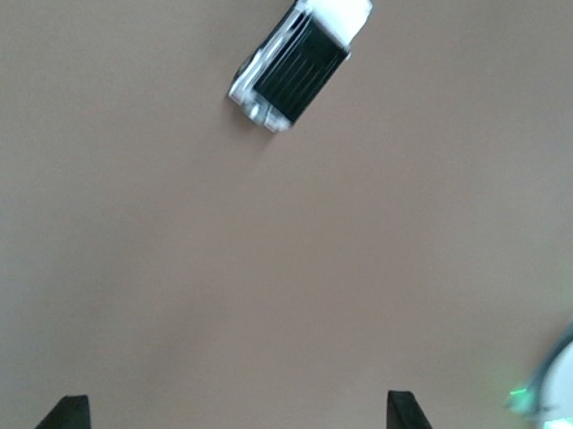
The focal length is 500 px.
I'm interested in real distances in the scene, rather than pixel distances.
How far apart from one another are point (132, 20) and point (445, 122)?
0.292m

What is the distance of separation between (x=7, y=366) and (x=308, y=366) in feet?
0.888

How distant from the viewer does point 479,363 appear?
580mm

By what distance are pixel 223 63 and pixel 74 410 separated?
0.309 m

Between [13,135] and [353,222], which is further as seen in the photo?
[353,222]

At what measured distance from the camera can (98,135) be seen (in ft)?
1.236

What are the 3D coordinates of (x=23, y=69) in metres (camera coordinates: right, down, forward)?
(-0.186, -0.103, 0.348)

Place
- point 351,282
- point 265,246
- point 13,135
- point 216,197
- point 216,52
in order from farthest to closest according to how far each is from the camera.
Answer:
point 351,282 → point 265,246 → point 216,197 → point 216,52 → point 13,135

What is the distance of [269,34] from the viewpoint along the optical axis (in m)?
0.399

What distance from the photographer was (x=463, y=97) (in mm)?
476

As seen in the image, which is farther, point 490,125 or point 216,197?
point 490,125

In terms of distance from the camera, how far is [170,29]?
0.374m

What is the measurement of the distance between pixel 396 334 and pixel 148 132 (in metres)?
0.324

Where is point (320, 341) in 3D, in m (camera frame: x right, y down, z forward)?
(0.033, 0.126, 0.498)

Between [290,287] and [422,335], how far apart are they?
17.0 cm

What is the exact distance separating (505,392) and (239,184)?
0.428 m

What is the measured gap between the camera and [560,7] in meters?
0.486

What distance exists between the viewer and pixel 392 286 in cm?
50.9

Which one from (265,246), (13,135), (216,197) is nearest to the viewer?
(13,135)

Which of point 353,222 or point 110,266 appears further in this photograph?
point 353,222

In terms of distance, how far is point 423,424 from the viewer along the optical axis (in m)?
0.128

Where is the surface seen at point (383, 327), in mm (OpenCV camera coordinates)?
(100, 117, 519)

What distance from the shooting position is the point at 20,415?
0.415 metres
